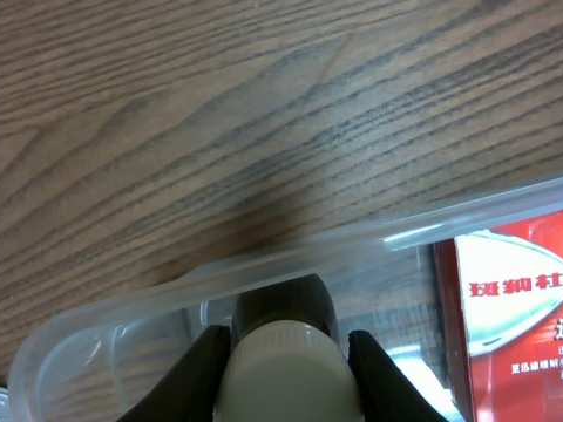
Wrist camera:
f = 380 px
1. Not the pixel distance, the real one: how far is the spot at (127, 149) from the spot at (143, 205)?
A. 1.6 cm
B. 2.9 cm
B. 2.9 cm
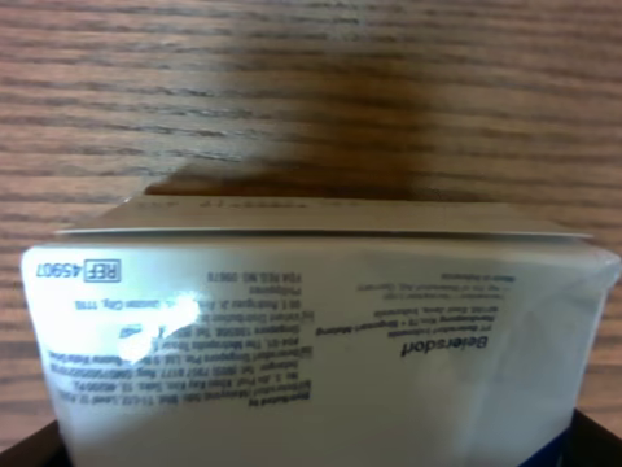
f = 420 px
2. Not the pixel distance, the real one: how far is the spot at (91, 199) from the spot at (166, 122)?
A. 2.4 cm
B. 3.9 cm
A. 2.4 cm
